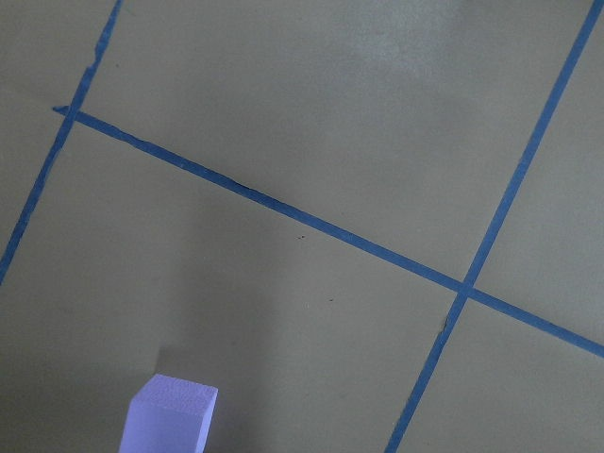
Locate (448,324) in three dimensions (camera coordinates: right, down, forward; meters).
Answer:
(0.135, 0.092, 0.406)

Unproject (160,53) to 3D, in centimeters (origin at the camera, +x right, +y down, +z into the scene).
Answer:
(-13.1, -15.8, 40.1)

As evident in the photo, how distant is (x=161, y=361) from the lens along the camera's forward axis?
407 millimetres

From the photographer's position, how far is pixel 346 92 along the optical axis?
40.2 cm

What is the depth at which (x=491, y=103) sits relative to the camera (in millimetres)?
402

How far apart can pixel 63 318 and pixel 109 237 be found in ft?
0.286

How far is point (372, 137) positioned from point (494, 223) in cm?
13.8

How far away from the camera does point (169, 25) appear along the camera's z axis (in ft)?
1.315

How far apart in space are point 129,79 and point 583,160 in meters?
0.426

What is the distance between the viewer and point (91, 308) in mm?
406

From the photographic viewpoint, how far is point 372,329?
1.331ft

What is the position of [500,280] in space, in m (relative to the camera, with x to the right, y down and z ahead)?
(0.183, 0.052, 0.405)

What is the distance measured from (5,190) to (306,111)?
0.947 ft

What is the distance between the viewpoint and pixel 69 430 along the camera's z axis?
1.339 feet

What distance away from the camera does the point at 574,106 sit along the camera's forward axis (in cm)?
40.2

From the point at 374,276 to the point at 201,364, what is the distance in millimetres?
181

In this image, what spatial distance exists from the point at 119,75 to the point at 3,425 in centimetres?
34.5

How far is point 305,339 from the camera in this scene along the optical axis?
406mm
